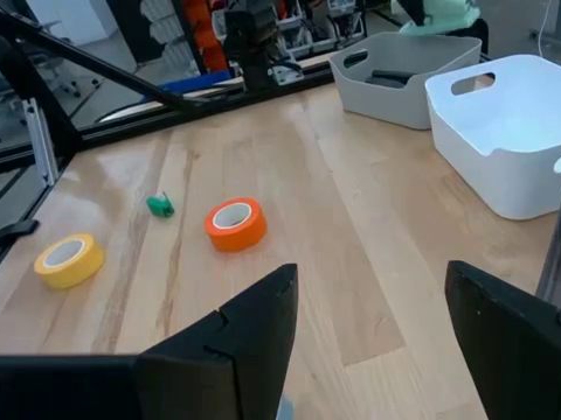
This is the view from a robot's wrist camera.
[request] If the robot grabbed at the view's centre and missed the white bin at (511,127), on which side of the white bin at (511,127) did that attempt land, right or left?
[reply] Left.
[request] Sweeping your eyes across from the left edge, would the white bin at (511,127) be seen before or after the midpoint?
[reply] After.
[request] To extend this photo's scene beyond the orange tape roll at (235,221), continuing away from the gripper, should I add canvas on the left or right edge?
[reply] Left.
